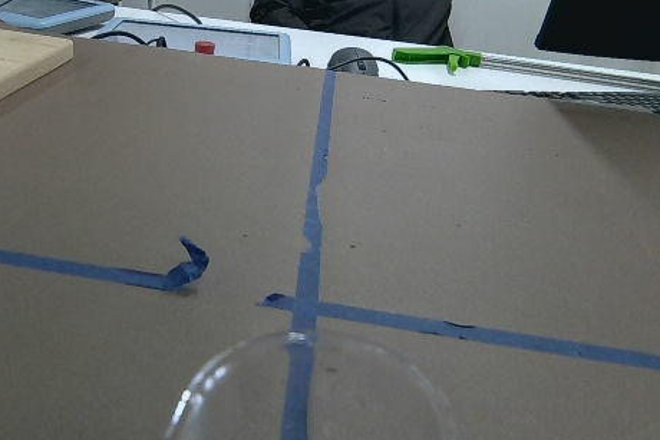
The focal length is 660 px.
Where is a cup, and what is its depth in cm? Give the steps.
Position in the image: (294, 412)
Edges: (174, 410), (451, 410)
Span in pixels = 451 − 174 = 277 px
True span ≈ 9.6 cm
Distance = focal length × true span ÷ span in pixels = 660 × 9.6 ÷ 277 = 22.9 cm
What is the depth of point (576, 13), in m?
0.66
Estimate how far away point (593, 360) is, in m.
0.27
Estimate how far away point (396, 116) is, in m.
0.54
